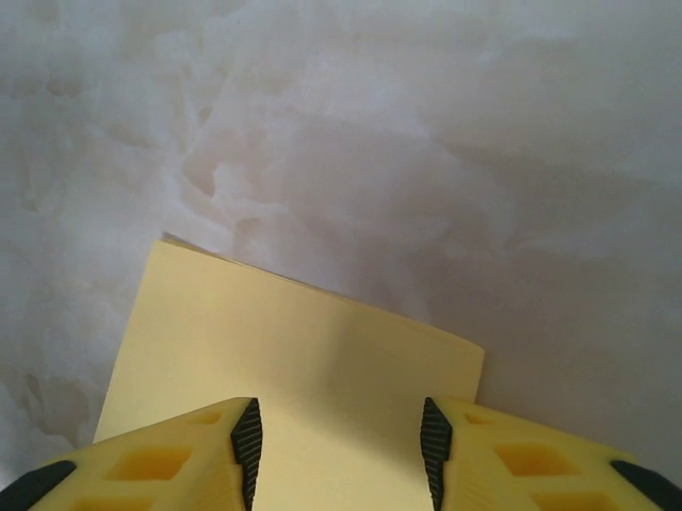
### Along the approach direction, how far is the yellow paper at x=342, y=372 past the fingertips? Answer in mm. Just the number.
11

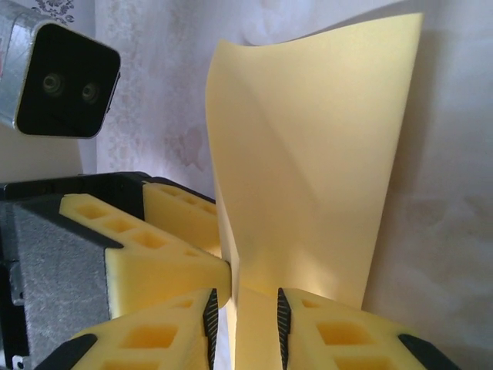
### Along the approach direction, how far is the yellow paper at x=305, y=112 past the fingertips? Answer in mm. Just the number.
36

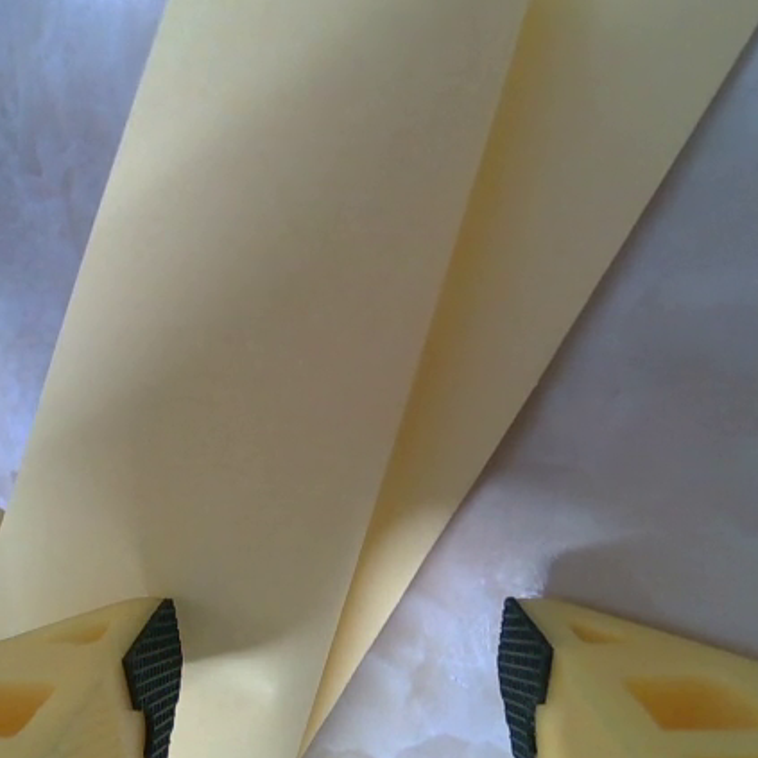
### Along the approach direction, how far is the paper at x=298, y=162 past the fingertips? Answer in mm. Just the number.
26

